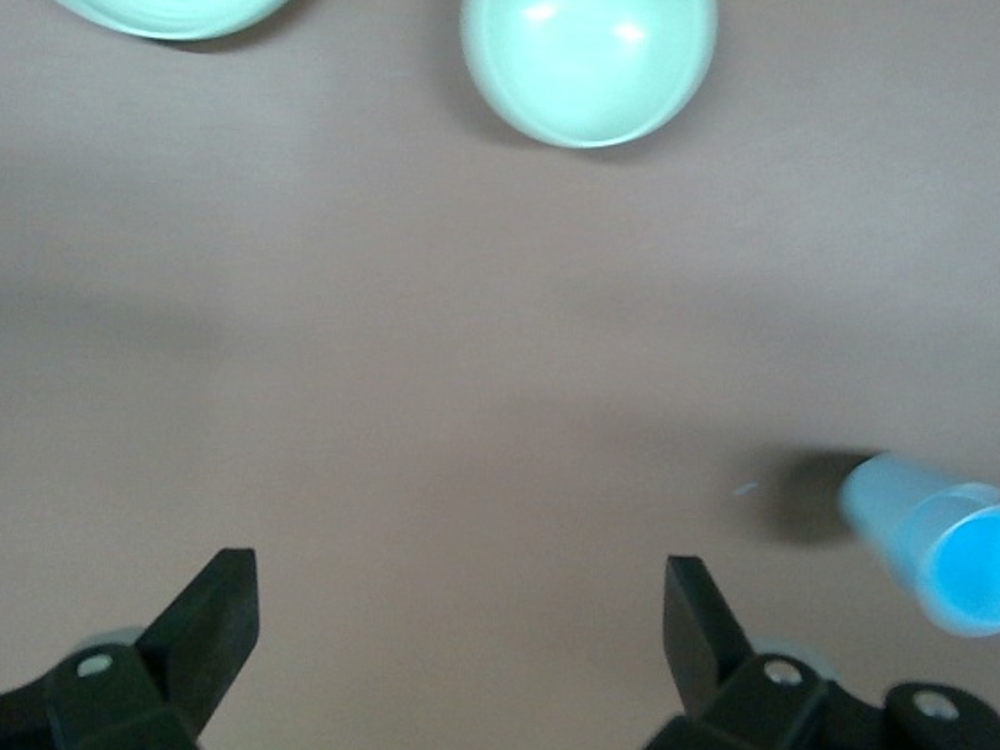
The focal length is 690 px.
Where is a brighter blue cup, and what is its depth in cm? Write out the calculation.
Location: (977, 556)
Edges: (917, 598), (978, 484)
Apparent size = sqrt((978 - 917)**2 + (598 - 484)**2) = 129 px
Physical size ~ 8.0 cm
Distance from the camera = focal length * physical size / apparent size = 690 * 8.0 / 129 = 42.8 cm
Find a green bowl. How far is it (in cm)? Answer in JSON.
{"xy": [590, 18], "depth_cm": 42.8}
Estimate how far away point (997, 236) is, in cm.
47.8
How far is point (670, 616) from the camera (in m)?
0.147
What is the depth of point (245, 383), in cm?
47.9
